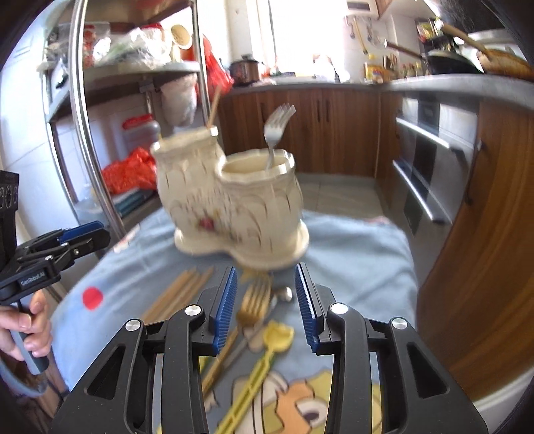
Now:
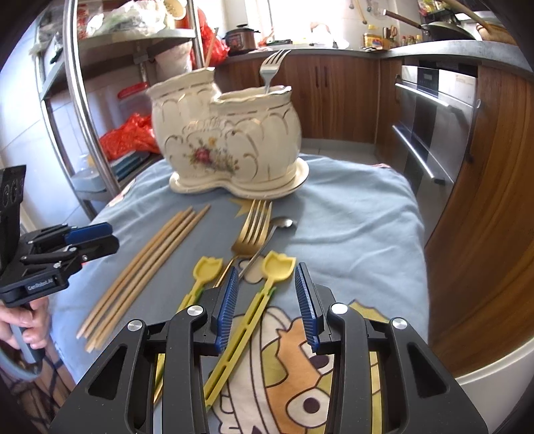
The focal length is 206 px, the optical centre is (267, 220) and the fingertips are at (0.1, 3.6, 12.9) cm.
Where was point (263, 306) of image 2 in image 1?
[264, 371]
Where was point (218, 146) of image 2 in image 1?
[222, 218]
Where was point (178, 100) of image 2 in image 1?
[183, 168]
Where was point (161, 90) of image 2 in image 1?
[166, 154]
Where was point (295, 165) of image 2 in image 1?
[297, 233]
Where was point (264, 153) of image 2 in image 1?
[267, 230]
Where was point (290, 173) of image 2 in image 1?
[292, 244]
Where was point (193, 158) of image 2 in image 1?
[197, 225]
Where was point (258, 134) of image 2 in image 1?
[261, 211]
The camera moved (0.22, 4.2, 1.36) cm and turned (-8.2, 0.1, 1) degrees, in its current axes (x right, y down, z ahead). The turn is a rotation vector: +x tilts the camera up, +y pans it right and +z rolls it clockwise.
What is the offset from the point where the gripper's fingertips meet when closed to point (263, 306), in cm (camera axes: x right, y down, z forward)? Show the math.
Match in image 1: (264, 371)
Lens distortion: too large to triangulate
Depth ≈ 13.5 cm
Right of the camera ≈ -0.3 cm
Down from the camera ≈ 5.9 cm
Offset = (right, down, depth) - fingertips = (-0.3, 5.9, 13.5) - (0.1, 3.6, 12.9) = (-0.4, 2.3, 0.6) cm
Between the fingers? no
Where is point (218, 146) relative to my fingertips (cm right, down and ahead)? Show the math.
Match in image 1: (222, 218)
Lens distortion: too large to triangulate
Depth ≈ 18.4 cm
Right of the camera ≈ -4.7 cm
Down from the camera ≈ -7.1 cm
Offset = (right, down, depth) - fingertips = (-4.7, -7.1, 18.4) - (0.1, 3.6, 12.9) = (-4.8, -10.7, 5.5) cm
Between the fingers? no
